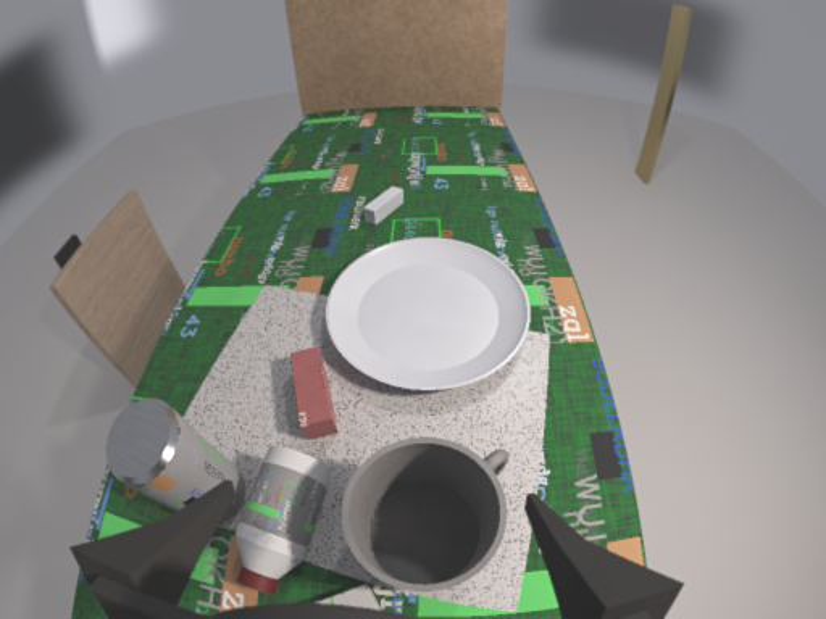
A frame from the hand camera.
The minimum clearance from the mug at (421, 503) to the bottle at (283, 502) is 3.4 cm.
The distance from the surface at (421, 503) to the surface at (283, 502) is 11.1 cm.
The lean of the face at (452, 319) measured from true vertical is 90 degrees.
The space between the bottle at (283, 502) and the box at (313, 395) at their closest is 2.9 cm.
